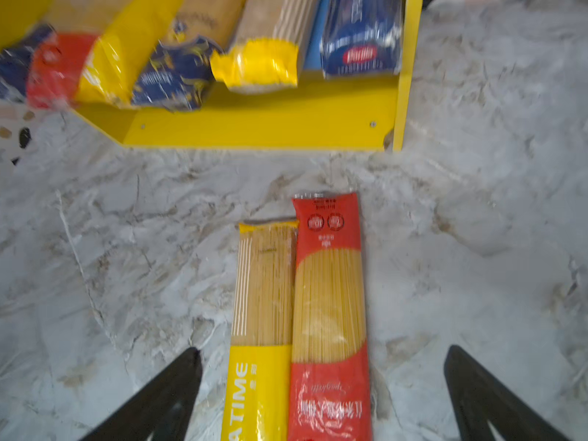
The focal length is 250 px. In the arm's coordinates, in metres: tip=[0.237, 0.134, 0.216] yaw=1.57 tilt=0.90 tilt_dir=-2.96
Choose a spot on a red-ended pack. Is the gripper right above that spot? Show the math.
Red-ended pack: at (330, 388)
Going straight down, the gripper lands at: (360, 343)
Gap right in the image ≈ -0.031 m
Gap up in the image ≈ -0.036 m
Image right, in the arm's axes = (cos(yaw), sin(yaw)) = (cos(1.57), sin(1.57)) = (0.001, 1.000)
Image up, in the arm's axes = (-sin(yaw), cos(yaw)) = (-1.000, 0.001)
Move = gap right × image right + gap up × image up = -0.031 × (0.001, 1.000) + (-0.036) × (-1.000, 0.001) = (0.036, -0.031) m
Target = tip + move = (0.237, 0.134) + (0.036, -0.031) = (0.273, 0.103) m
Length of the move = √(0.036² + (-0.031)²) = 0.048 m
Lined up (within 0.02 m)? 0.048 ≥ 0.02, so no
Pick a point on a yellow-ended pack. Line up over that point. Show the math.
Yellow-ended pack: at (261, 328)
Going straight down, the gripper lands at: (360, 343)
Gap right in the image ≈ -0.108 m
Gap up in the image ≈ 0.015 m
Image right, in the arm's axes = (cos(yaw), sin(yaw)) = (cos(1.57), sin(1.57)) = (0.001, 1.000)
Image up, in the arm's axes = (-sin(yaw), cos(yaw)) = (-1.000, 0.001)
Move = gap right × image right + gap up × image up = -0.108 × (0.001, 1.000) + 0.015 × (-1.000, 0.001) = (-0.015, -0.108) m
Target = tip + move = (0.237, 0.134) + (-0.015, -0.108) = (0.222, 0.026) m
Length of the move = √((-0.015)² + (-0.108)²) = 0.109 m
Lined up already (within 0.02 m)? 0.109 ≥ 0.02, so no
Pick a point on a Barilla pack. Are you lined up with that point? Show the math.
Barilla pack: at (362, 37)
Going straight down, the gripper lands at: (360, 343)
Gap right in the image ≈ 0.028 m
Gap up in the image ≈ 0.202 m
Image right, in the arm's axes = (cos(yaw), sin(yaw)) = (cos(1.57), sin(1.57)) = (0.001, 1.000)
Image up, in the arm's axes = (-sin(yaw), cos(yaw)) = (-1.000, 0.001)
Move = gap right × image right + gap up × image up = 0.028 × (0.001, 1.000) + 0.202 × (-1.000, 0.001) = (-0.202, 0.028) m
Target = tip + move = (0.237, 0.134) + (-0.202, 0.028) = (0.035, 0.162) m
Length of the move = √((-0.202)² + 0.028²) = 0.204 m
Lined up (within 0.02 m)? 0.204 ≥ 0.02, so no
